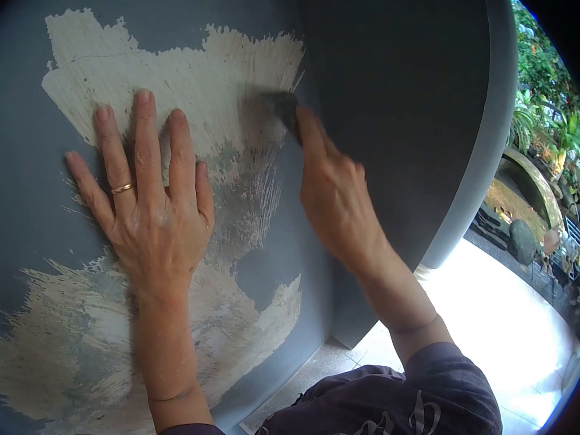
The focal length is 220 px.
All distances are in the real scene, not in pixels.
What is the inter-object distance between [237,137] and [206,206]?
76 millimetres

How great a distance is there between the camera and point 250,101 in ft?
0.636

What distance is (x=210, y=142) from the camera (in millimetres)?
184

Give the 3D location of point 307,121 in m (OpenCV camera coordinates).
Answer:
(0.019, -0.094, 0.205)

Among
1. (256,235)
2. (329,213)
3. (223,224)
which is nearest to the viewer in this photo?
(329,213)

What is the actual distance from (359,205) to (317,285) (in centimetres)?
45.2

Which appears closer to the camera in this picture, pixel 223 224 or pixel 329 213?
pixel 329 213

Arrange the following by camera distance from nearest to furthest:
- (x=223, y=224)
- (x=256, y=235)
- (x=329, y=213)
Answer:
(x=329, y=213), (x=223, y=224), (x=256, y=235)

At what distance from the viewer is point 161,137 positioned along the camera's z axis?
14.4 centimetres

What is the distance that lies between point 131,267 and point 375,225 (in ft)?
0.709

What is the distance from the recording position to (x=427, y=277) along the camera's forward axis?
145.4 centimetres

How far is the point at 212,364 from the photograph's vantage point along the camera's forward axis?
35.6 cm

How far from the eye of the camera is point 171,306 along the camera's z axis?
0.163 meters

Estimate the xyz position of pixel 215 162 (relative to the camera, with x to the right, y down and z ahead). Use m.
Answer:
(-0.069, -0.052, 0.197)

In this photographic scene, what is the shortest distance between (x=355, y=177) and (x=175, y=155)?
14.6 centimetres

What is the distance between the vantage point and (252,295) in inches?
13.89

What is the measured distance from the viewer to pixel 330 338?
145.7 centimetres

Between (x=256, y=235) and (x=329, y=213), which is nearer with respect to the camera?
(x=329, y=213)

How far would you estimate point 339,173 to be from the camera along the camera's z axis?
18.4 centimetres

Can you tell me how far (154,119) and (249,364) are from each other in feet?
1.988

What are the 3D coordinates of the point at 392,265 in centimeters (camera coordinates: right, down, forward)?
(10.8, 4.8, 21.0)

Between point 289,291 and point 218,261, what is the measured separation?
251mm
